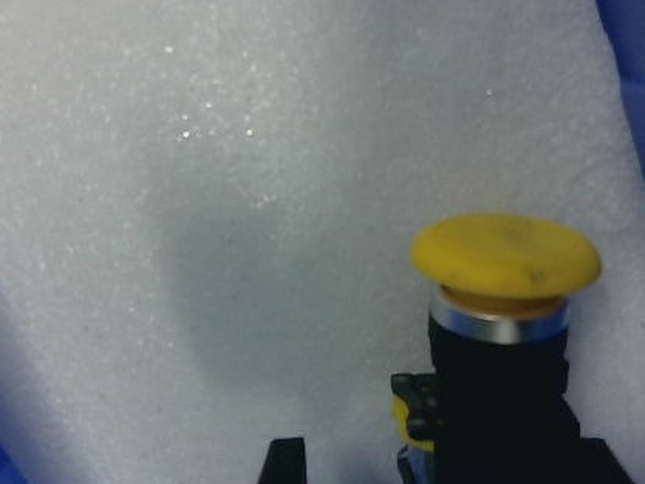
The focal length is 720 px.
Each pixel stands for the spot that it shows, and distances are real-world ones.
The segment joining the spot at (328, 262) and the spot at (503, 313) has a length of 4.5 cm.
The camera is separated from the spot at (328, 262) by 16.7 cm.
For the spot at (345, 242) versus the spot at (503, 313), the deeper object is the spot at (345, 242).
The depth of the spot at (535, 126) is 15.9 cm.
For the spot at (186, 379) versus the spot at (517, 251), closer to the camera is the spot at (517, 251).
